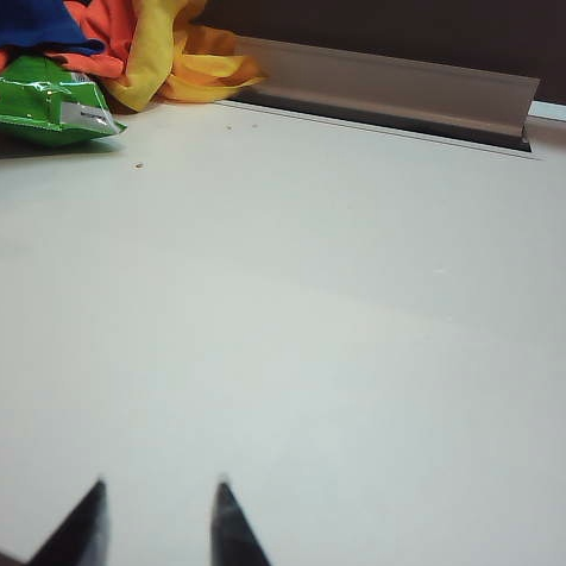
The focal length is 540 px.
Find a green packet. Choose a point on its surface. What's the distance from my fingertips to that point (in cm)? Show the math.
Where the fingertips would meet: at (161, 503), depth ≈ 9.5 cm
Green packet: at (50, 106), depth ≈ 48.2 cm
Forward = object depth - fingertip depth = 48.2 - 9.5 = 38.7 cm
Right of the fingertips ≈ -13.7 cm
Down from the fingertips ≈ -19.8 cm
Total distance = √(forward² + right² + down²) = √(38.7² + (-13.7)² + (-19.8)²) = 45.6 cm
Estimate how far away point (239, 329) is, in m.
0.318
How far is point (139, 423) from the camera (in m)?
0.259
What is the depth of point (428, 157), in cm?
55.2
